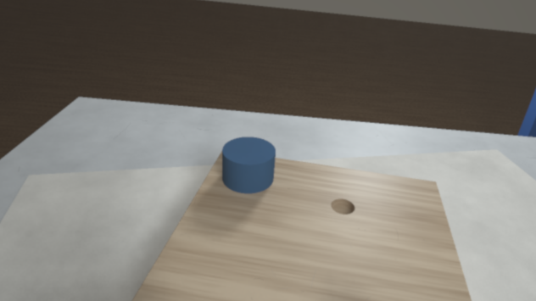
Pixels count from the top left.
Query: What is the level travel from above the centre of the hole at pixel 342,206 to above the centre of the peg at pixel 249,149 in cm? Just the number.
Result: 6.7
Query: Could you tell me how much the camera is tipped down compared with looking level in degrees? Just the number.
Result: 32
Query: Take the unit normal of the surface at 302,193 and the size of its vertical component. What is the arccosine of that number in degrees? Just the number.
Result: 0
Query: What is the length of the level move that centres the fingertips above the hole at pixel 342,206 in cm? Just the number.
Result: 12.3
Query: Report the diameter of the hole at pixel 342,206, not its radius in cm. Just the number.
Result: 1.5
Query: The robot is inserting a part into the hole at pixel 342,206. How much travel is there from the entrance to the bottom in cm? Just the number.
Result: 0.6
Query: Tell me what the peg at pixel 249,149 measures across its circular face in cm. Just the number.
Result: 3.4
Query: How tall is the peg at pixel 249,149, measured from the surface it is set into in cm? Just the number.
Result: 2.2
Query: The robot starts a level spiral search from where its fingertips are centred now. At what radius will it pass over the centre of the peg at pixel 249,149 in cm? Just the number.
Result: 14.8
